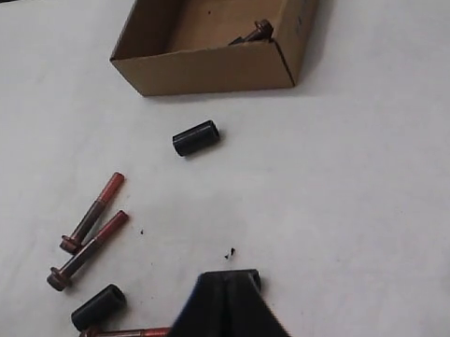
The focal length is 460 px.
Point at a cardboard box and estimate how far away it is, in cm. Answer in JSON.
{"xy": [201, 68], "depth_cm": 34.6}
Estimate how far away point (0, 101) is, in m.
0.491
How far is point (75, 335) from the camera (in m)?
0.311
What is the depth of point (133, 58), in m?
0.355
